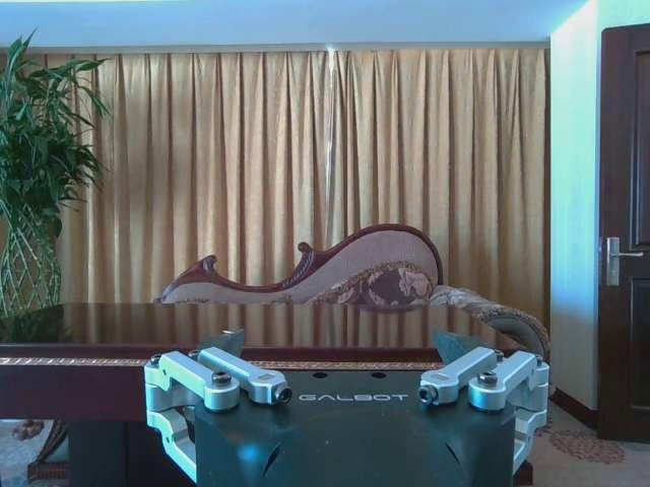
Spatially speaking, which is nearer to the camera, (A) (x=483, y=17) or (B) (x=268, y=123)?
(A) (x=483, y=17)

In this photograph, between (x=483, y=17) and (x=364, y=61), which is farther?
(x=364, y=61)

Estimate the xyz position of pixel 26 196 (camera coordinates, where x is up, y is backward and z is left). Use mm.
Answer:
(278, -2176, 1626)

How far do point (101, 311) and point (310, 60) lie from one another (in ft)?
7.834

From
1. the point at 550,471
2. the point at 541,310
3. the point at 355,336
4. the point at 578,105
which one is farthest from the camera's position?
the point at 541,310

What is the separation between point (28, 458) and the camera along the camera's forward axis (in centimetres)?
181.2

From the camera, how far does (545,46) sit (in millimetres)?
2825

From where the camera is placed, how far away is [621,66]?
189.2 cm

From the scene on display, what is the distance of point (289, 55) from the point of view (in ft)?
9.360

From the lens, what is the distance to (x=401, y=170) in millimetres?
2908

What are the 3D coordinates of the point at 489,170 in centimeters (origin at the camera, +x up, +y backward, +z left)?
(54.4, -284.7, -121.3)

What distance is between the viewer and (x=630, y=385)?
190.1cm

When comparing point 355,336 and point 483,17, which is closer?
point 355,336

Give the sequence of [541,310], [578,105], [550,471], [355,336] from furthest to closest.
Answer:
[541,310], [578,105], [550,471], [355,336]

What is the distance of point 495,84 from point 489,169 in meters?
0.620

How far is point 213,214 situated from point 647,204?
254.5 centimetres

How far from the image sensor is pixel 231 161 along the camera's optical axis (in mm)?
2870

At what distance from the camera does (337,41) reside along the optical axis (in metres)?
2.571

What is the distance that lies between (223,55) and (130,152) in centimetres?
98.5

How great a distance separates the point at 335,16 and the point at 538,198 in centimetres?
185.8

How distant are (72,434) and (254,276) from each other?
1767 millimetres

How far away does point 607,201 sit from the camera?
6.341 ft

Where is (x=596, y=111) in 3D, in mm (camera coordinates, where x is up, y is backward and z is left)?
(691, -2003, -1407)
